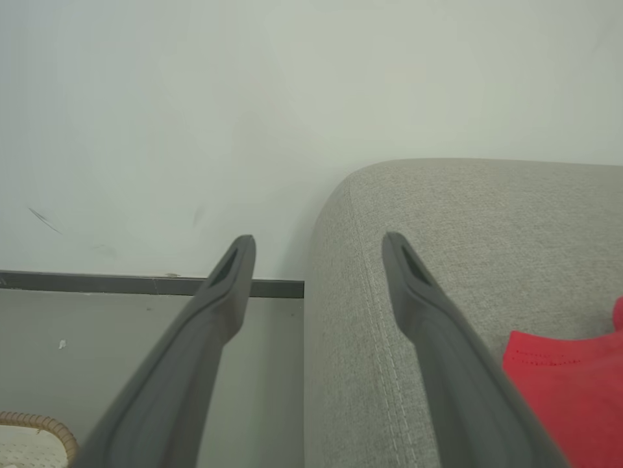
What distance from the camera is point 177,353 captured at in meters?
0.065

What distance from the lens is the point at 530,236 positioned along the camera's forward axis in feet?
0.729

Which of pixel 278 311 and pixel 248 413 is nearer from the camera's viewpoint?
pixel 248 413

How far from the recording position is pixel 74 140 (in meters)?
0.410

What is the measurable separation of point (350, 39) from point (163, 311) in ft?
1.719

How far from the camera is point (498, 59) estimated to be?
350 millimetres

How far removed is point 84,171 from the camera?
0.441 metres

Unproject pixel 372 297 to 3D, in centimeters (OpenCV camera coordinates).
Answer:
(4.1, 4.2, 21.4)

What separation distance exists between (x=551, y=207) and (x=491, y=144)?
190 millimetres

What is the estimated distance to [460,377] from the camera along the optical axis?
0.204 ft

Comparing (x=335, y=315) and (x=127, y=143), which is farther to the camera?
(x=127, y=143)

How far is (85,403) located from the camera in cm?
44.1

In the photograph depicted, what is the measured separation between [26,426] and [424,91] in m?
0.541

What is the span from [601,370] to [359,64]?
0.341 m

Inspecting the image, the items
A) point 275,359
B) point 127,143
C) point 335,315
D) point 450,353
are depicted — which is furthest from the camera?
point 275,359

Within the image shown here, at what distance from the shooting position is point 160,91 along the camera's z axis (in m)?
0.373

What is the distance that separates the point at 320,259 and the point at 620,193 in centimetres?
27.1

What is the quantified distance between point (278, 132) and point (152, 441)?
391mm

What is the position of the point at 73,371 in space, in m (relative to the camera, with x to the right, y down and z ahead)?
(-0.369, 0.213, 0.477)

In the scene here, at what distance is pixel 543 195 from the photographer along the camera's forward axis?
0.879ft

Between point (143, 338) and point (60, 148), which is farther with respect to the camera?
point (143, 338)

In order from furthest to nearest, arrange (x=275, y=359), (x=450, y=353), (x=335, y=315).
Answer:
(x=275, y=359) > (x=335, y=315) > (x=450, y=353)

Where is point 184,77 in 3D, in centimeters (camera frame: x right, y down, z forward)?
(-14.6, -18.1, 36.3)
